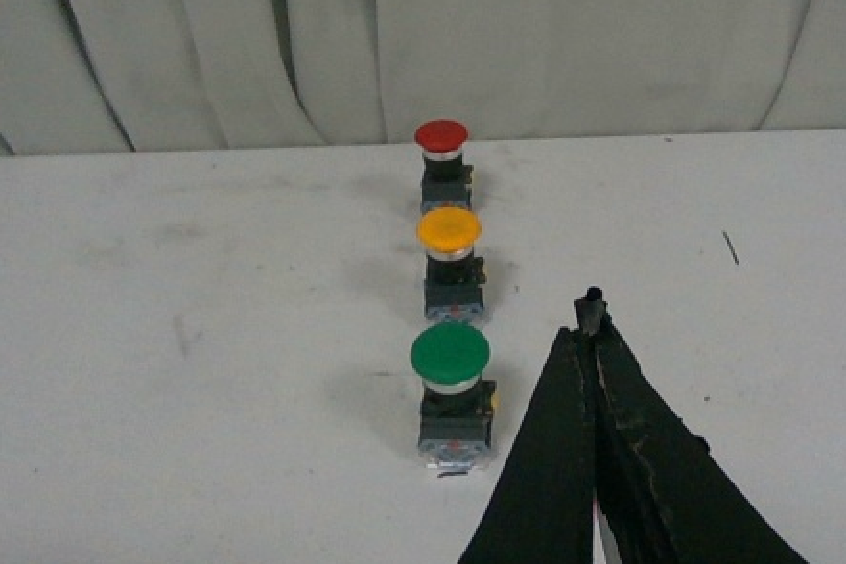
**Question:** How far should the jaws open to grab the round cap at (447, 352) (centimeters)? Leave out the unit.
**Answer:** 3.7

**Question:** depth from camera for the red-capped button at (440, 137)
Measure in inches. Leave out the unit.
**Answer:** 21.6

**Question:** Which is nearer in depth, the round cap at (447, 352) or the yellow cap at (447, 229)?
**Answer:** round cap

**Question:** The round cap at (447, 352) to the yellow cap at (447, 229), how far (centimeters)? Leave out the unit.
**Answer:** 10.2

